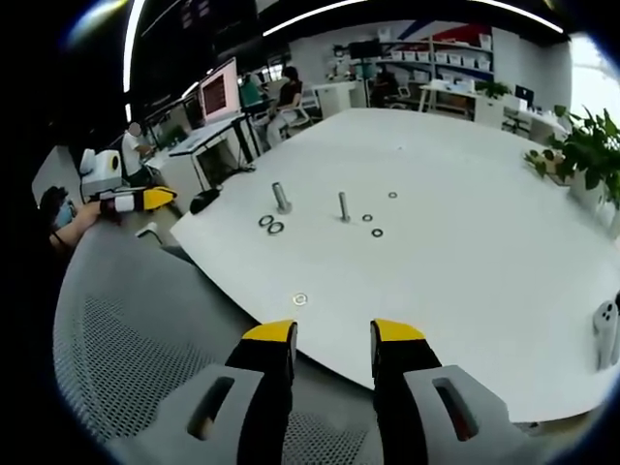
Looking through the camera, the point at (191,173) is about 171.1 cm away.
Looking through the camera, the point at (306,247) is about 35.2 cm away.
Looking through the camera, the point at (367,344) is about 21.8 cm away.
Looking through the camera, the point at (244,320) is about 28.1 cm away.
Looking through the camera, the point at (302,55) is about 369.2 cm away.
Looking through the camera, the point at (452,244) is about 29.3 cm away.
